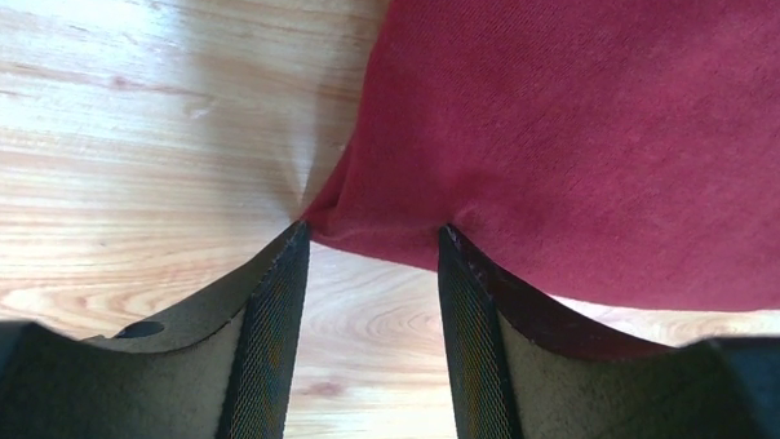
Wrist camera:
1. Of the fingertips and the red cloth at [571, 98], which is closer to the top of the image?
the red cloth at [571, 98]
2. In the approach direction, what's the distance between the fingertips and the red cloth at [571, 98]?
2.0 cm
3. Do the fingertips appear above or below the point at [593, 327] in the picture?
above
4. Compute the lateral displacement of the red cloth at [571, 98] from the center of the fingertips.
right: 5.3 cm
